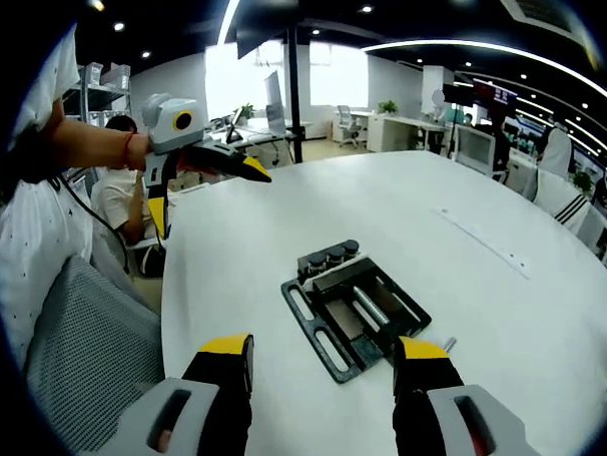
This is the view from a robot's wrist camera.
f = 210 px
The actual distance between the vise located at [353, 305] and the spot at pixel [162, 91] is close to 457.2 cm.
The depth of the vise located at [353, 305] is 22.3 cm.
In this image, the depth of the spot at pixel [162, 91] is roughly 273.4 cm.
